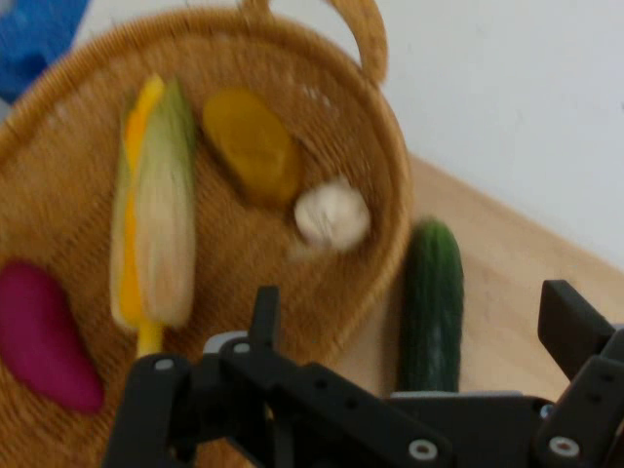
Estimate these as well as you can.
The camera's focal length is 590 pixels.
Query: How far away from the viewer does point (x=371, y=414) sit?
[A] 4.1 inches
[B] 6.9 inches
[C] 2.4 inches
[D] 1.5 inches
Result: A
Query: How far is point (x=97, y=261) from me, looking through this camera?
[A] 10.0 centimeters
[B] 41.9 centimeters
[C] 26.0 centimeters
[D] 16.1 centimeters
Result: B
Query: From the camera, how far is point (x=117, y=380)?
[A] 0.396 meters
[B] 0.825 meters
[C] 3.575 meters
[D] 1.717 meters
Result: A
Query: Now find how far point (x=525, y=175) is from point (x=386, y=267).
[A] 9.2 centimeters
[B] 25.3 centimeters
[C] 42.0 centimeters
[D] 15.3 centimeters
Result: D
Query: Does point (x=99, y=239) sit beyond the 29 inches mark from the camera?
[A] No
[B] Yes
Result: A
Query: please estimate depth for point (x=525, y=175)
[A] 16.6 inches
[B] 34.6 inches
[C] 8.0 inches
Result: A
